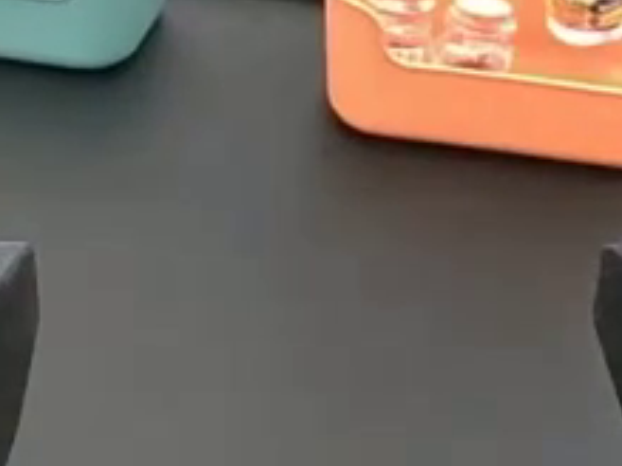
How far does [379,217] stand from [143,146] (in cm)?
12.5

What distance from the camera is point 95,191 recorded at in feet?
1.413

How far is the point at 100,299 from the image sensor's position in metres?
0.373

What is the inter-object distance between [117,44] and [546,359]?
0.290m

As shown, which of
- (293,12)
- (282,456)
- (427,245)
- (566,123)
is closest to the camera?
(282,456)

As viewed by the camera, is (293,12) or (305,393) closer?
(305,393)

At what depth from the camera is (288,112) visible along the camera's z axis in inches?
20.04

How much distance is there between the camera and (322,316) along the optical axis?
381mm

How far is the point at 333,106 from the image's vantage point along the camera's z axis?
1.696 ft

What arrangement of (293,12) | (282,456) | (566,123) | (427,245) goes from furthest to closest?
(293,12) → (566,123) → (427,245) → (282,456)

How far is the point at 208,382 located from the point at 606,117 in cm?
24.6

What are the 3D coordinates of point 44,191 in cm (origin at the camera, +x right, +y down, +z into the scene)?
(-12.7, -2.0, 42.6)

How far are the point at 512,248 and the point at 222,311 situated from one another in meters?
0.140

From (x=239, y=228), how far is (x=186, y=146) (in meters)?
0.071

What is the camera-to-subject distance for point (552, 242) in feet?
1.437

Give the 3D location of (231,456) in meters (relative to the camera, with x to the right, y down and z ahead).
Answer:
(-0.028, 0.075, 0.321)

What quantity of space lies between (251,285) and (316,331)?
36mm

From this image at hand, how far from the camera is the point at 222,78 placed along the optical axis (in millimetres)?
532

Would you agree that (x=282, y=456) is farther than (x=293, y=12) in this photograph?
No

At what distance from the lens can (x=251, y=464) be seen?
1.047ft

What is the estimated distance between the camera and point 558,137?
18.77 inches

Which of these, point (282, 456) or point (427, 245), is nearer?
point (282, 456)

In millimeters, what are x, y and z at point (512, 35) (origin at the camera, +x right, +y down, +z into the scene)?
(113, -113, 526)
